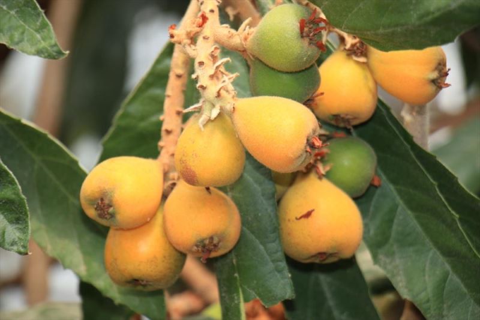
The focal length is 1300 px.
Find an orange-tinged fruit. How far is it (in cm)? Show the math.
Position in the image: (318, 221)
Opposite edges: (294, 182), (343, 258)
Size in pixels = sqrt((343 - 294)**2 + (258 - 182)**2) = 90 px
Actual size ~ 4.0 cm
Depth = focal length * actual size / size in pixels = 1300 * 4.0 / 90 = 57.8 cm
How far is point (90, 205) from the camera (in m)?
0.557
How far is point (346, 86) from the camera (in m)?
0.576
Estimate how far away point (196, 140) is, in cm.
51.7
